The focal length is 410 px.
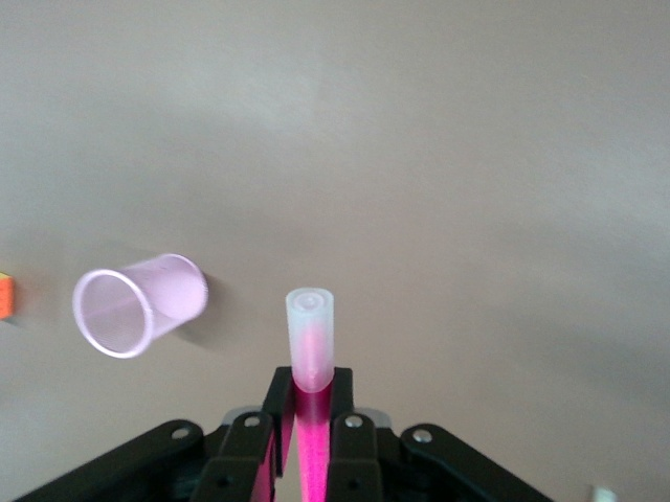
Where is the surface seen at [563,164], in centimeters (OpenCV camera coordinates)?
(19.5, -7.8, 34.7)

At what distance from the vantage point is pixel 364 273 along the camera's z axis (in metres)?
0.416

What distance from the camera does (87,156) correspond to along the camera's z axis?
47.6cm

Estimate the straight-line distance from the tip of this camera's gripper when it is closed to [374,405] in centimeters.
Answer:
30.4

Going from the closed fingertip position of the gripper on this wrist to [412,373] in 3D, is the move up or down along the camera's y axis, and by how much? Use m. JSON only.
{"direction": "down", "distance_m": 0.063}

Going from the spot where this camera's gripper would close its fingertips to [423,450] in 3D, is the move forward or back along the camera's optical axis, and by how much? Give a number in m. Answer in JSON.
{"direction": "back", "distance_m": 0.060}

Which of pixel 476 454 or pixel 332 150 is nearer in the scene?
pixel 476 454

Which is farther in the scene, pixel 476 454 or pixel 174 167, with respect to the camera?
pixel 174 167

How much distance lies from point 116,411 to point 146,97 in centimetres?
41.4

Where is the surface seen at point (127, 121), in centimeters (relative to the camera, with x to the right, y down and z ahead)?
(-23.7, -15.0, 45.2)

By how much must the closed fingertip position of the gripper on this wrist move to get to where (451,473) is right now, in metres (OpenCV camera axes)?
(0.037, -0.011, -0.069)

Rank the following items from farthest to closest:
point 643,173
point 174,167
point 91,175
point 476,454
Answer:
point 91,175 > point 174,167 > point 643,173 > point 476,454

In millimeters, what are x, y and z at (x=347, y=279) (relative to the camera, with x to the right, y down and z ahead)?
(10, 25, 423)

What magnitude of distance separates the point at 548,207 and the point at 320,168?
0.213m

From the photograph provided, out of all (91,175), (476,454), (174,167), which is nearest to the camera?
(476,454)

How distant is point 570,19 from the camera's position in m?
0.324

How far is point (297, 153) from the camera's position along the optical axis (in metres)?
0.408

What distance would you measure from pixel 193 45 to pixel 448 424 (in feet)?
1.560

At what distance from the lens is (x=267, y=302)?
45.3cm

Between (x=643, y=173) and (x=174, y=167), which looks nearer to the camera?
(x=643, y=173)

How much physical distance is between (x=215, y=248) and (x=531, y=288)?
331 millimetres

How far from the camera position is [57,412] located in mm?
585

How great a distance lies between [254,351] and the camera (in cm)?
47.2

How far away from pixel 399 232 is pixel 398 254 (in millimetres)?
22

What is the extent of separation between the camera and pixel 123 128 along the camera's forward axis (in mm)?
455

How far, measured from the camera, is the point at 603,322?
366 millimetres

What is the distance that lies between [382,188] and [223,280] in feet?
0.686
